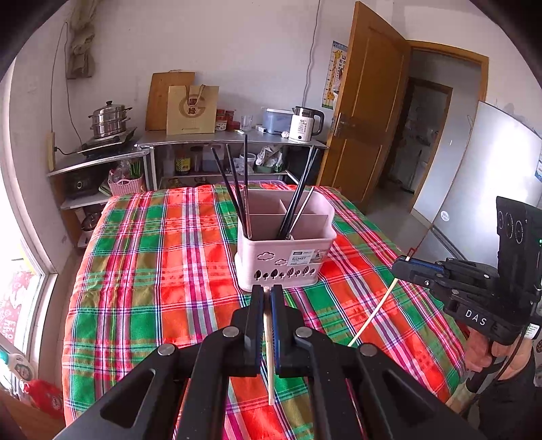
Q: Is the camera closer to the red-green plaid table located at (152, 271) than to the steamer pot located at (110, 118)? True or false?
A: true
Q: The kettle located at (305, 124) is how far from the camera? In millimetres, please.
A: approx. 1146 millimetres
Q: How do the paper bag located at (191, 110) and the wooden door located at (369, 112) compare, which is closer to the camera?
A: the paper bag
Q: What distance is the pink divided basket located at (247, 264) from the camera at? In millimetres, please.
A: approx. 311 millimetres
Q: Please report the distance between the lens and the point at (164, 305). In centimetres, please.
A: approx. 29 centimetres
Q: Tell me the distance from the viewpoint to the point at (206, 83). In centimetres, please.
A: approx. 114 centimetres
